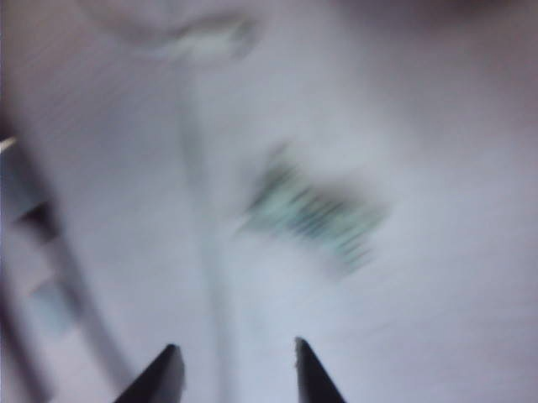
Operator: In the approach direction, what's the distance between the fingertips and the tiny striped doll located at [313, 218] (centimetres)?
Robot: 8.6 centimetres
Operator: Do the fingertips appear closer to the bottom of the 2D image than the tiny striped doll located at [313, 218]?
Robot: yes
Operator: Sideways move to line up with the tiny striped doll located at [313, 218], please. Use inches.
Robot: 1.0 inches right
